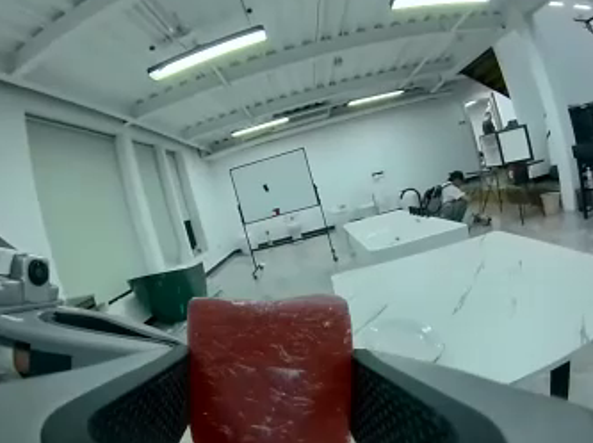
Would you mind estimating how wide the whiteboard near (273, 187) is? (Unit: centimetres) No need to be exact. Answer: about 117 cm
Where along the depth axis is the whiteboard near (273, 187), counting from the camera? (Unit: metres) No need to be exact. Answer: about 4.13 m
